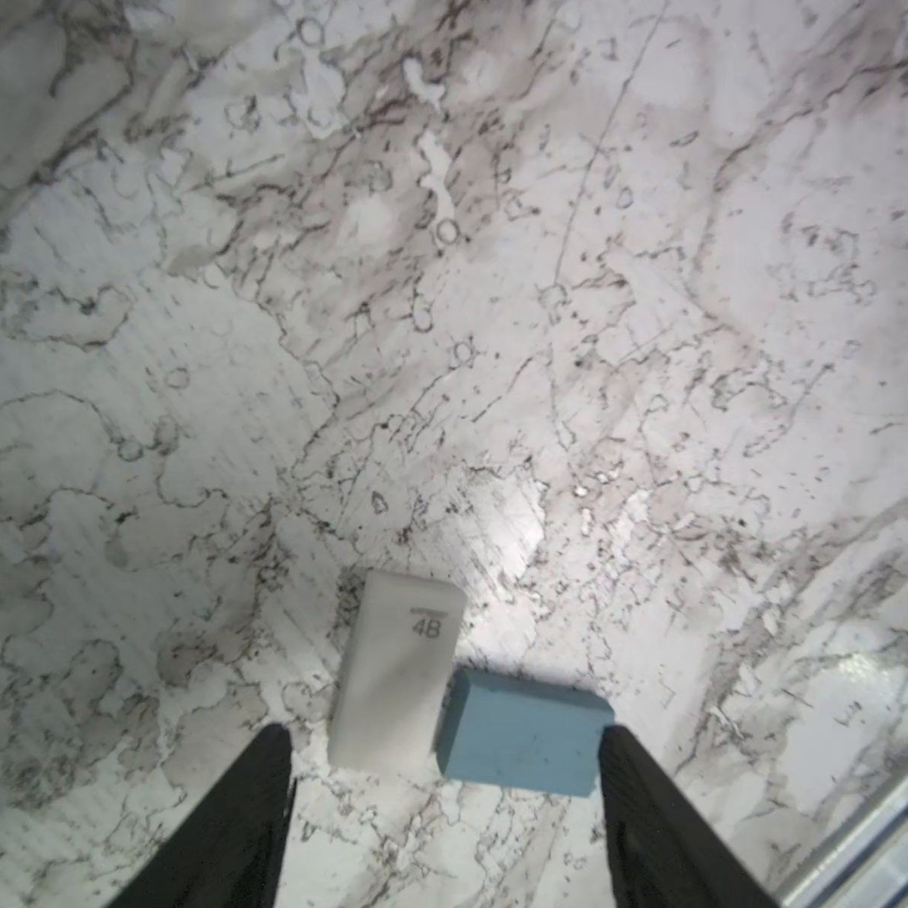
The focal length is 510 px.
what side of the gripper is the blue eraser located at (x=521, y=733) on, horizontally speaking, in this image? right
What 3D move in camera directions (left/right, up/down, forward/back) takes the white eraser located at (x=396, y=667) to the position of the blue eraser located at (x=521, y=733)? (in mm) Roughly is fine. right: 31, down: 20 and forward: 11
